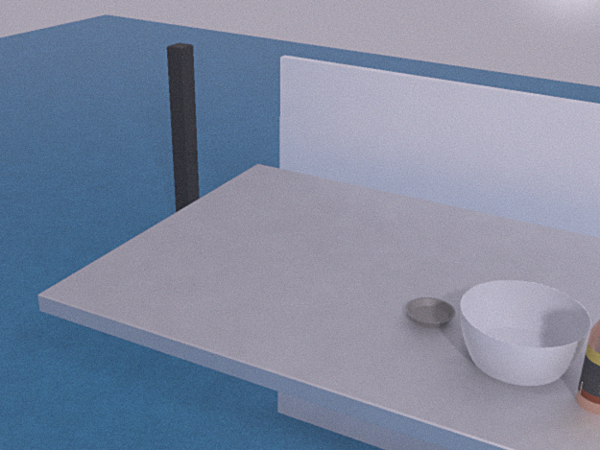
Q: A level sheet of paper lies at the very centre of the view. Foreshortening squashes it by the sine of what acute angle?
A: 25 degrees.
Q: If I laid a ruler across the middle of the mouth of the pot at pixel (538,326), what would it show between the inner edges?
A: 16.2 cm.
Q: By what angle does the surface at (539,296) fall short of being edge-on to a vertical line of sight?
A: 9 degrees.
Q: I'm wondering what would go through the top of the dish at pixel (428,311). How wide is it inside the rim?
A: 6.4 cm.
